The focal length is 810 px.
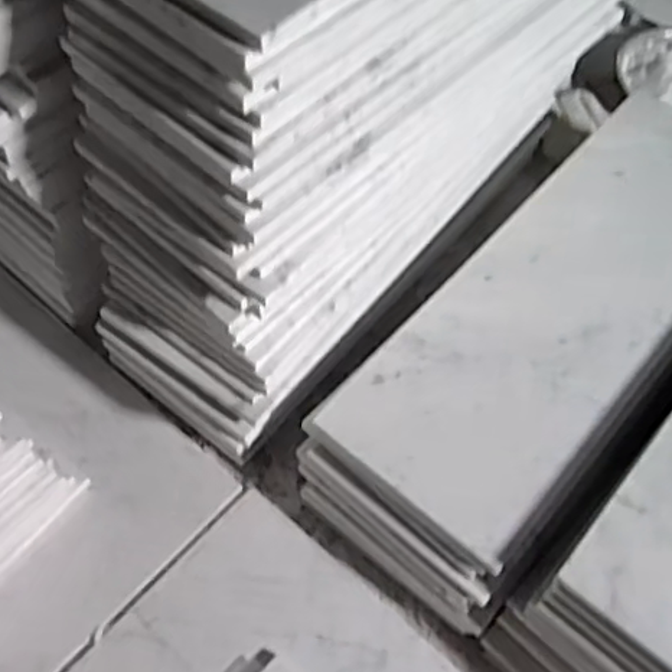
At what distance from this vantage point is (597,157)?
0.71 m

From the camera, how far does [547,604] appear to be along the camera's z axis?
50.9 cm

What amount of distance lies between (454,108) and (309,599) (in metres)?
0.36

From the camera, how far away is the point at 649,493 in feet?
1.71

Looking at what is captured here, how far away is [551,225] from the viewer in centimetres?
66.7

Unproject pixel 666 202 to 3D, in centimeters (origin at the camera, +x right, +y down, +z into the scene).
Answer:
(27.1, -11.1, 69.2)

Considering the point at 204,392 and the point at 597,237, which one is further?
the point at 597,237

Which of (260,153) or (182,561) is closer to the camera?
(260,153)

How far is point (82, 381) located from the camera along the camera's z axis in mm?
682

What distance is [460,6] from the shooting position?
1.601 feet

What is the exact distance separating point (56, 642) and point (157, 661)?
0.07 metres

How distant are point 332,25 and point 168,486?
38.5cm

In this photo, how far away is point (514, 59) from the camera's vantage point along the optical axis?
1.911 ft

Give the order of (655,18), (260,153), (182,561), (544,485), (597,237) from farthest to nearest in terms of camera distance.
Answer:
1. (655,18)
2. (597,237)
3. (182,561)
4. (544,485)
5. (260,153)

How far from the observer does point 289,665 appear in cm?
56.6

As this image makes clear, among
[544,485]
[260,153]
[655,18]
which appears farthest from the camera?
[655,18]

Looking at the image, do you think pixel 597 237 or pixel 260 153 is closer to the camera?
pixel 260 153

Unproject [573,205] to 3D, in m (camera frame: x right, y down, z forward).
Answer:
(0.194, -0.108, 0.682)

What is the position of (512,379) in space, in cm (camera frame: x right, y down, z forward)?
(12.5, 3.1, 59.2)

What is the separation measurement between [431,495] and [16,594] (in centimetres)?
31.0

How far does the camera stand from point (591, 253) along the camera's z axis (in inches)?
26.02

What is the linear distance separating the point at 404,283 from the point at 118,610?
1.153 ft

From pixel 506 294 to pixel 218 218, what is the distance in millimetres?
263
